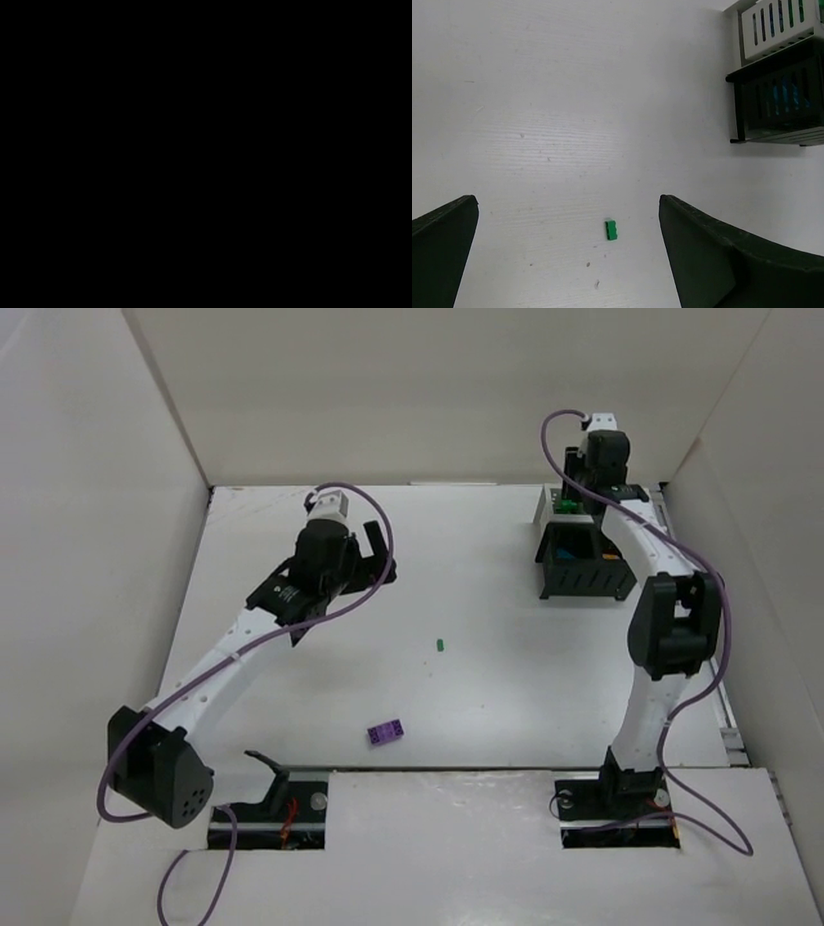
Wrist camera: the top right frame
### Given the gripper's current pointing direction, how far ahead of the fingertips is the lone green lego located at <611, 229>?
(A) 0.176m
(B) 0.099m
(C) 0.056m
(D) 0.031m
(B) 0.099m

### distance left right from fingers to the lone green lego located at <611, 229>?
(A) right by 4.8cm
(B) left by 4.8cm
(A) right by 4.8cm

